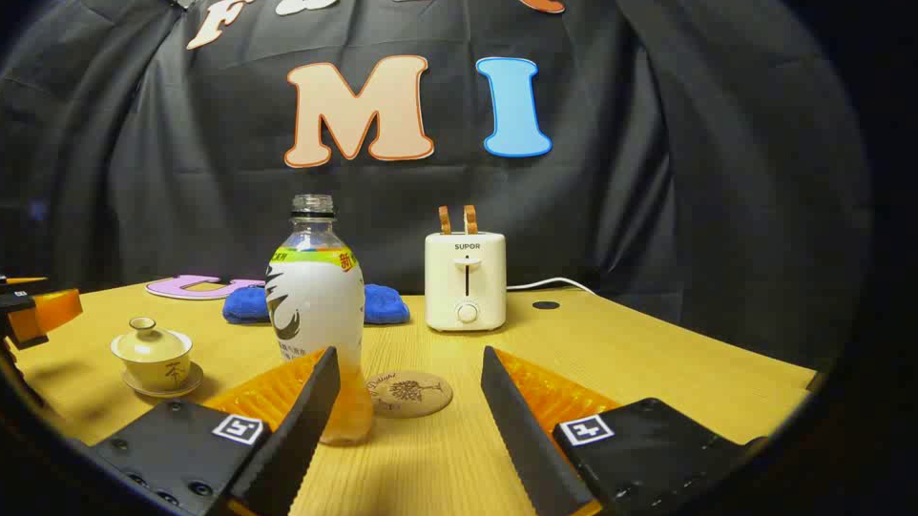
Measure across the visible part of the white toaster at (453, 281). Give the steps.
Physical size ≈ 12.8 cm
Edges: (425, 281), (506, 281)
Apparent size = 506 - 425 = 81 px
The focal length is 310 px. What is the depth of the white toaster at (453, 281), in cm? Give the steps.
Depth = focal length × physical size / apparent size = 310 × 12.8 / 81 = 49.0 cm
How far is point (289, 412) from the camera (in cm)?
7.9
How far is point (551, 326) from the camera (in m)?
0.462
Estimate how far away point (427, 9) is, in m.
0.722
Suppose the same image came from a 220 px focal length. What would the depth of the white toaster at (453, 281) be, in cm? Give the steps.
Depth = focal length × physical size / apparent size = 220 × 12.8 / 81 = 34.8 cm
